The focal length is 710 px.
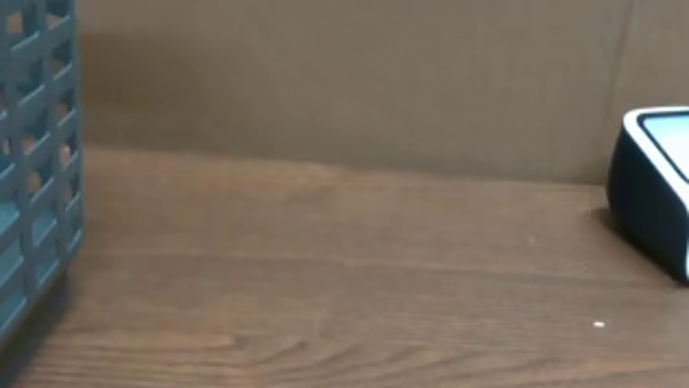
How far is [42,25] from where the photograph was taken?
1.105 feet

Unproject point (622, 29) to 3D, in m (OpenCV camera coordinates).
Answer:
(0.225, -0.134, 0.562)

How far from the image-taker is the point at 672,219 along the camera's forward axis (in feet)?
1.513

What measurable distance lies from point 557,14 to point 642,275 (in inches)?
8.86

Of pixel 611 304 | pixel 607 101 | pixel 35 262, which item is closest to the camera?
pixel 35 262

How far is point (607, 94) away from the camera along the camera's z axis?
0.584 metres

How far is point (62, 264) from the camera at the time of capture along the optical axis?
38.7cm

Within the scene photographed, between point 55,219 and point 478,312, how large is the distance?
0.236 m

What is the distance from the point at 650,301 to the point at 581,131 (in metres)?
0.202

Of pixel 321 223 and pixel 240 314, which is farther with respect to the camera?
pixel 321 223

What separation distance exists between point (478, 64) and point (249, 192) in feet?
0.701

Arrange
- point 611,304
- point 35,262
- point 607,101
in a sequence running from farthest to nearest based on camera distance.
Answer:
point 607,101
point 611,304
point 35,262

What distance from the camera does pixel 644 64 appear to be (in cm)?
56.9

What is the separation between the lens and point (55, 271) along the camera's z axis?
0.378 metres

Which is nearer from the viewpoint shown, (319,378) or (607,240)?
(319,378)

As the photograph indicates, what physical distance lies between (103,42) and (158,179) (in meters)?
0.130

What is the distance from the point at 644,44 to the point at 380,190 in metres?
0.247

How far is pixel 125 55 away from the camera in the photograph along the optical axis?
0.635 metres

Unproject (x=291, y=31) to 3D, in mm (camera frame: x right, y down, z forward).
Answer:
(-40, -130, 605)

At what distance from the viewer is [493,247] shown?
504 millimetres

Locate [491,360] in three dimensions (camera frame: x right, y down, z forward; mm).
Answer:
(82, 93, 384)

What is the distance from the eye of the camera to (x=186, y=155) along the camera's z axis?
63.5 cm

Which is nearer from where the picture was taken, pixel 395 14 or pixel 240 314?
pixel 240 314
